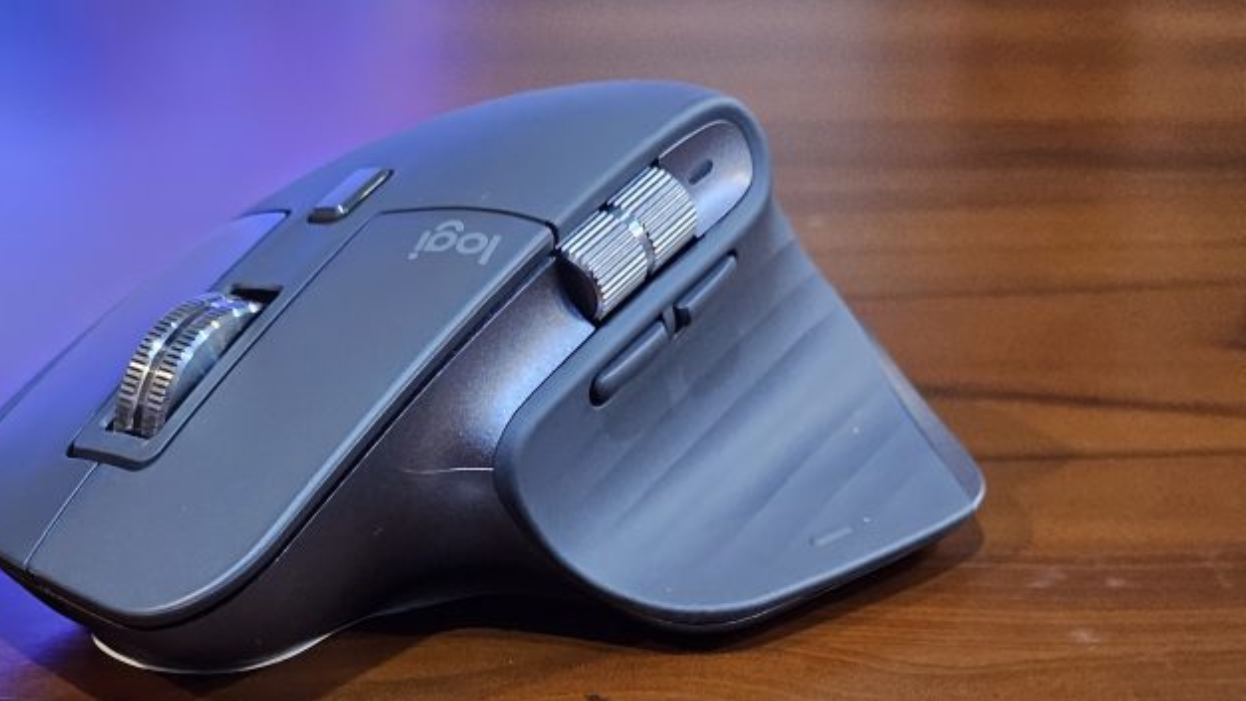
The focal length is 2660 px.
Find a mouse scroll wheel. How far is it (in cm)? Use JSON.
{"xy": [627, 239], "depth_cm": 30.0}
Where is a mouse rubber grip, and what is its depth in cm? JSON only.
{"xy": [733, 451], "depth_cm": 31.0}
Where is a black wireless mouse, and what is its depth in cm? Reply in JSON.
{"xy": [470, 401], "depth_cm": 29.1}
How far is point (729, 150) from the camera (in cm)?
31.7
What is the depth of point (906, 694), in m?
0.30
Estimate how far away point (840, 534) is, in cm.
30.6
